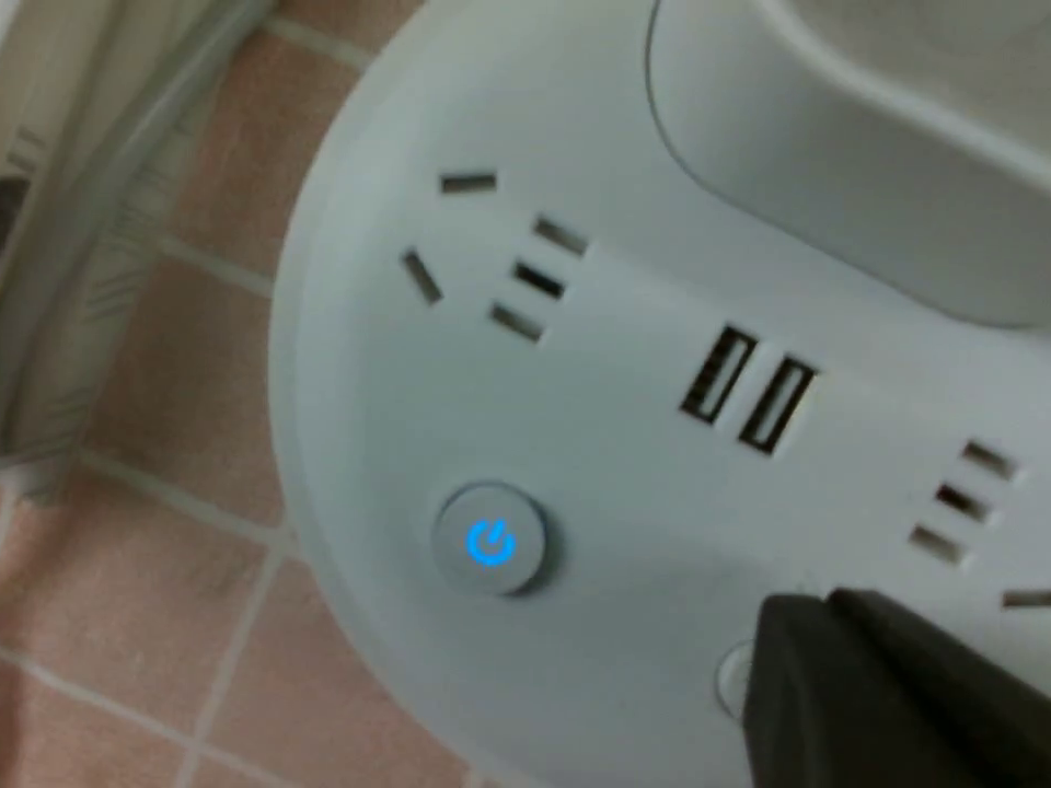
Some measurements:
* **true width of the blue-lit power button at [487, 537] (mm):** 16
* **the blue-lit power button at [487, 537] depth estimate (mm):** 141
